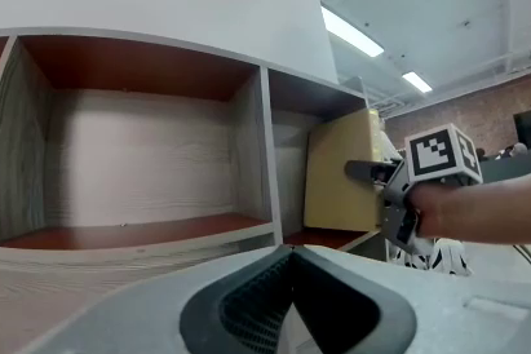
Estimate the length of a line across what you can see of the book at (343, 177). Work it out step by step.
Physical span: about 22.2 cm
Endpoints: (340, 229), (348, 115)
Span in the image = sqrt((348 - 340)^2 + (229 - 115)^2) = 114 px
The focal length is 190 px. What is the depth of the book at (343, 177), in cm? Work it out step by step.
Distance from the camera = focal length * physical span / span in the image = 190 * 22.2 / 114 = 37.0 cm
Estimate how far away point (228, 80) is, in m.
0.281
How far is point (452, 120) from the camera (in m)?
3.593
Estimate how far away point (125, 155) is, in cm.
23.9
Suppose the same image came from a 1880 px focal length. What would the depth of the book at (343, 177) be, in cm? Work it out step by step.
Distance from the camera = focal length * physical span / span in the image = 1880 * 22.2 / 114 = 366.1 cm
